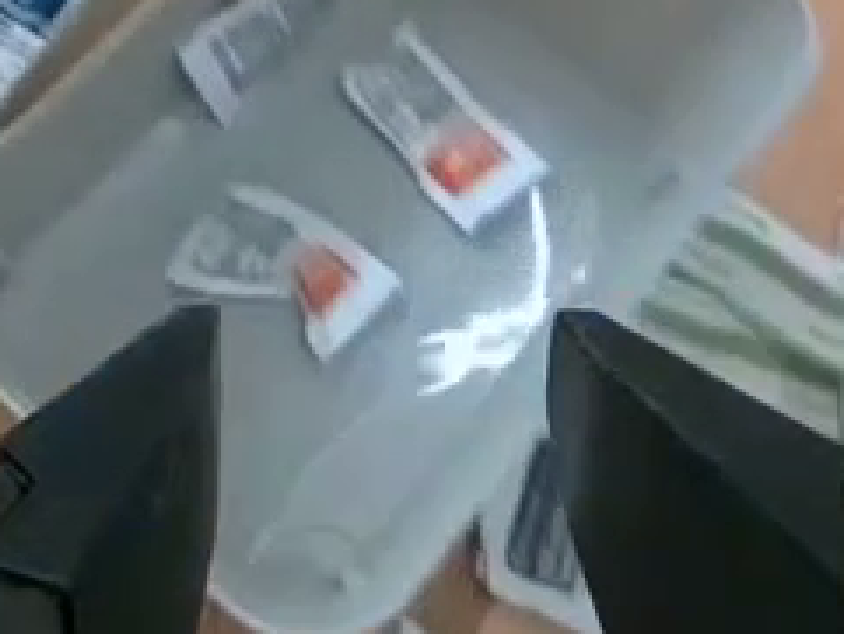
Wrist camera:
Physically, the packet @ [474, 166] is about 5.8 centimeters in length.
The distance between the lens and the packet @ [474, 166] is 32.8 centimeters.
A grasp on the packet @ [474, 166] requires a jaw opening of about 2.8 centimeters.
